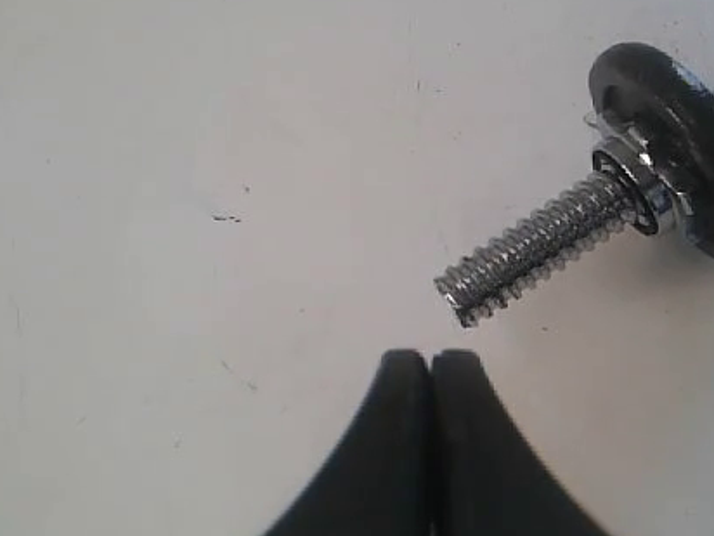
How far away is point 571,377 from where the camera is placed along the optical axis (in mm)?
329

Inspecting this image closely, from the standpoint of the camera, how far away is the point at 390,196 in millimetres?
379

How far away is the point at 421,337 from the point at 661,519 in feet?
0.359

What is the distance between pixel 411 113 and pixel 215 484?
0.180 meters

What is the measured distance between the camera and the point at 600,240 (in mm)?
300

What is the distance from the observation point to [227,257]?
0.387 metres

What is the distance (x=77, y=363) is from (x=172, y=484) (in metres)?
0.073

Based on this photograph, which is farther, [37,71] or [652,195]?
[37,71]

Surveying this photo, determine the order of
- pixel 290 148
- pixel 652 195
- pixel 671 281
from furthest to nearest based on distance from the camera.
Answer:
pixel 290 148, pixel 671 281, pixel 652 195

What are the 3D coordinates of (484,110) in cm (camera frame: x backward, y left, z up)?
(-38.4, -5.8, 7.2)

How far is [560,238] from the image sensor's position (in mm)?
295

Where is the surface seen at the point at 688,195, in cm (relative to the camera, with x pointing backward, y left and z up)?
(-28.1, -11.2, 2.4)

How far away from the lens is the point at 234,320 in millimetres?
373

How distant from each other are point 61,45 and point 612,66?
0.309 metres

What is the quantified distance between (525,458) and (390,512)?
1.6 cm

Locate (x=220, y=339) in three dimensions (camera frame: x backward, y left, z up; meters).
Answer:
(-0.372, 0.057, -0.030)

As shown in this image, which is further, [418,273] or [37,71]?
[37,71]

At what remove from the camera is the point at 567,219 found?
29.5cm

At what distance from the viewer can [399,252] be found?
366mm

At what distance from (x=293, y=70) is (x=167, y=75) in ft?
0.224

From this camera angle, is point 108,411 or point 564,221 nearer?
point 564,221

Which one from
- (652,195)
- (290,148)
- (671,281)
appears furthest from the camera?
(290,148)

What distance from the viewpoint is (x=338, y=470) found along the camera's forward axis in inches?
3.44
